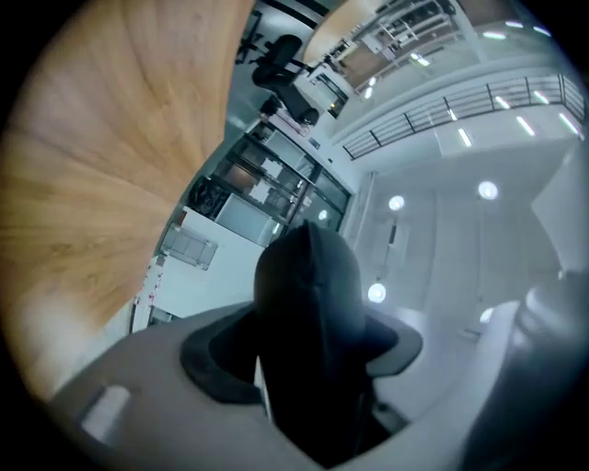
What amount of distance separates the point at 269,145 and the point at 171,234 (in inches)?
125.22

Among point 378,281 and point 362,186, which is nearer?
point 378,281

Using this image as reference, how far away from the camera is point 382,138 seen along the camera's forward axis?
10.808ft

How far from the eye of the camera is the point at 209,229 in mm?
2553

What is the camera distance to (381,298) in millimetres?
3060

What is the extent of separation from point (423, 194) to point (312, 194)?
3292 millimetres

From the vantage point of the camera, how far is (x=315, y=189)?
417.1cm

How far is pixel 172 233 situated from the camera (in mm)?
2076

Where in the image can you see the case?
[308,322]

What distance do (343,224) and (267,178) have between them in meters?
2.77

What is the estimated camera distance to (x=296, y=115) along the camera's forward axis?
3.550ft

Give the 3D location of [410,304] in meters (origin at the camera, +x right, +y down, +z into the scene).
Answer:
(2.543, 1.650, 2.538)

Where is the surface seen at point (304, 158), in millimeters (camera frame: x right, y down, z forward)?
(78, -2298, 3962)

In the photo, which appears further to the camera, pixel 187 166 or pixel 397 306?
pixel 397 306

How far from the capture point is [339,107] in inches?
141.43

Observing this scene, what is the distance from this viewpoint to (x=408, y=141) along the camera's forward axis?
9.497 ft

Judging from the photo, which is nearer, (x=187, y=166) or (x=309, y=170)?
(x=187, y=166)

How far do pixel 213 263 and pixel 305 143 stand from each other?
153.96 inches
